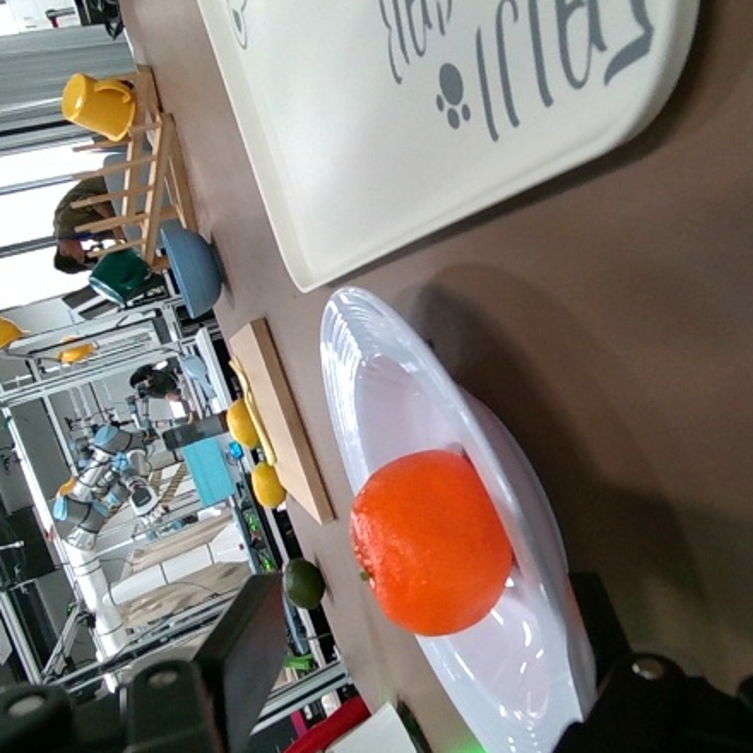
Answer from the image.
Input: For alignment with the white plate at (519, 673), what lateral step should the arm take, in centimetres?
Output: 3.3 centimetres to the right
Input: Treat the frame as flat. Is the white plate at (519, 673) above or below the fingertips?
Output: below
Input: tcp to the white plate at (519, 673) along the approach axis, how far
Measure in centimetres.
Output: about 9.8 centimetres
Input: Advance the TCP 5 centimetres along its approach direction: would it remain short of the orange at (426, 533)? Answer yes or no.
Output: yes
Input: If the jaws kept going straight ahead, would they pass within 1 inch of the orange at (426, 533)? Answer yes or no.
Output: yes
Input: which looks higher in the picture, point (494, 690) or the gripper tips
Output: the gripper tips
